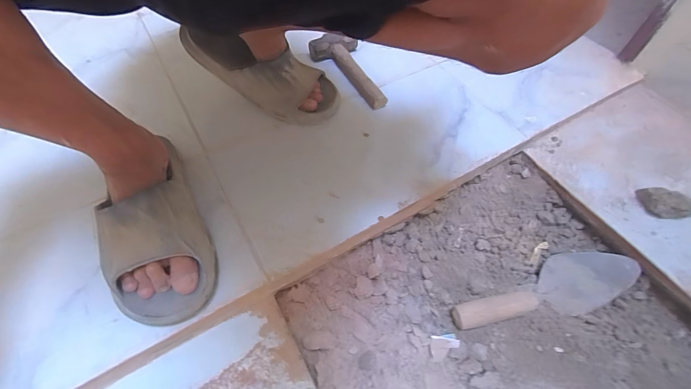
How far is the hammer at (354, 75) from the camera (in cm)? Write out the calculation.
Edges: (310, 41), (386, 103)
Actual size across the line of sight ≈ 19.9 cm
Size in the image = √((386 - 310)² + (103 - 41)²) = 98 px
Focal length ≈ 320 px
Depth = focal length × actual size / size in the image = 320 × 19.9 / 98 = 65.0 cm
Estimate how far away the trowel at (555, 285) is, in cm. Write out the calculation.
Edges: (453, 306), (635, 283)
Actual size across the line of sight ≈ 26.5 cm
Size in the image = √((635 - 453)² + (306 - 283)²) = 183 px
Depth = focal length × actual size / size in the image = 320 × 26.5 / 183 = 46.3 cm
